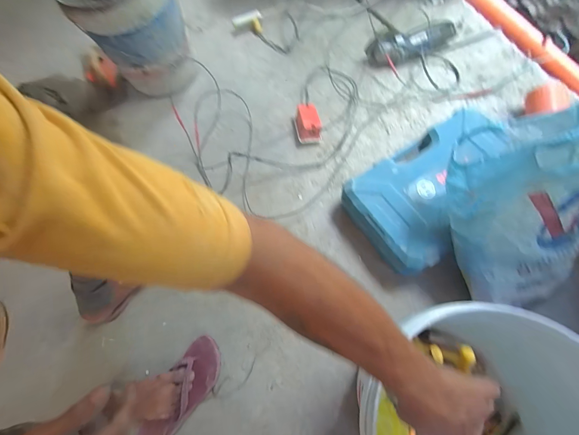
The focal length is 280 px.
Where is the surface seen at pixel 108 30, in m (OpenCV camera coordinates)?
(-0.492, -0.507, 0.754)

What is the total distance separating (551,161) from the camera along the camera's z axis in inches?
16.46

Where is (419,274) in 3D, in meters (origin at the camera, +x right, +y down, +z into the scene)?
(0.311, 0.135, 0.664)

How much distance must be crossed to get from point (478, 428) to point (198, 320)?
591 millimetres

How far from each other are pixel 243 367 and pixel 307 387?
5.94 inches

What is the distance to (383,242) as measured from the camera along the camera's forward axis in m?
0.635

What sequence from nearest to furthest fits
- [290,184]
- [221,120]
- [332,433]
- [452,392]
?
[452,392]
[332,433]
[290,184]
[221,120]

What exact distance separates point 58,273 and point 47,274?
0.033 meters

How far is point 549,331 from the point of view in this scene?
343 millimetres

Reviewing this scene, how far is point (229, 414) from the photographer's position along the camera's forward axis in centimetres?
61.8

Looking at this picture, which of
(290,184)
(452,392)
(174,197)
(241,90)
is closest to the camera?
(174,197)

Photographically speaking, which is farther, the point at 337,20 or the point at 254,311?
the point at 337,20

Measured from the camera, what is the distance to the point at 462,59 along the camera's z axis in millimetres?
894

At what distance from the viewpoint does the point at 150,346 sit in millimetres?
686

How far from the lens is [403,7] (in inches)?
39.10

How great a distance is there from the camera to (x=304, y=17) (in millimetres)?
1044

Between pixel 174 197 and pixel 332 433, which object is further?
pixel 332 433

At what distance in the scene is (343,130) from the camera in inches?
34.23

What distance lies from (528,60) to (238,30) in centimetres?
98.0

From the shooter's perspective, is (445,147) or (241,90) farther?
(241,90)

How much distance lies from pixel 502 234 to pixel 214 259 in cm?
53.6

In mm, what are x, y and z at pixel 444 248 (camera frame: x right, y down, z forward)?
(328, 66, 587)

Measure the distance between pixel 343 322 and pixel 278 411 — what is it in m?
0.541
